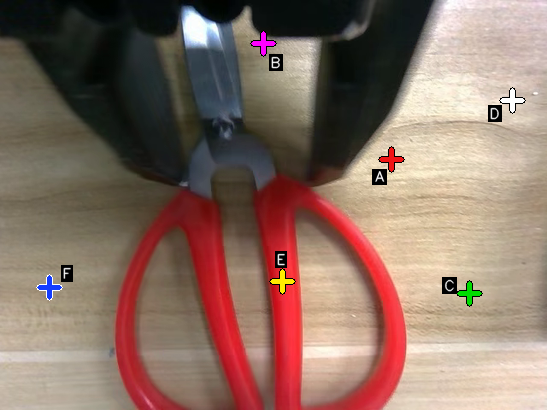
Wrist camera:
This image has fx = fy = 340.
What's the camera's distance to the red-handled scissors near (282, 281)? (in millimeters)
109 millimeters
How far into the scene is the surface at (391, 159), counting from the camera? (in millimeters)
109 millimeters
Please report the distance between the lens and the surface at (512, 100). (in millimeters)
106 millimeters
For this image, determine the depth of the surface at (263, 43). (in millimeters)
100 millimeters
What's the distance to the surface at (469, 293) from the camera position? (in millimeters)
114 millimeters
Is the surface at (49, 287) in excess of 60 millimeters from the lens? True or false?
True
